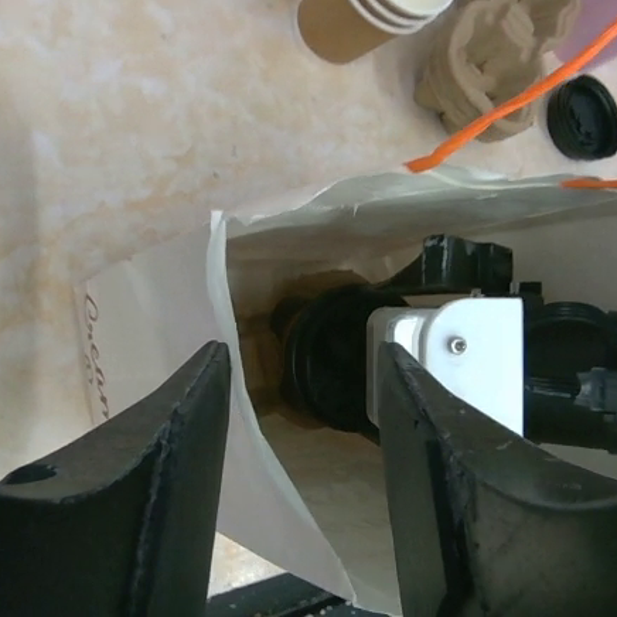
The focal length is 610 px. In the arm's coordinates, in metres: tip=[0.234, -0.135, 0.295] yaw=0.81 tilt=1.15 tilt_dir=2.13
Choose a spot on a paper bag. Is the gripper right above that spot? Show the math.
Paper bag: pixel (586, 249)
Where the gripper would land: (91, 390)
Gap right in the image ≈ 0.192 m
Gap up in the image ≈ 0.065 m
Image right, in the arm's axes = (cos(yaw), sin(yaw)) = (cos(0.81), sin(0.81)) = (0.689, 0.724)
Image up, in the arm's axes = (-sin(yaw), cos(yaw)) = (-0.724, 0.689)
Move = gap right × image right + gap up × image up = 0.192 × (0.689, 0.724) + 0.065 × (-0.724, 0.689) = (0.085, 0.184) m
Goal = tip + move = (0.234, -0.135) + (0.085, 0.184) = (0.319, 0.049) m
Length of the move = √(0.085² + 0.184²) = 0.203 m
Lined up (within 0.02 m)? 0.203 ≥ 0.02, so no
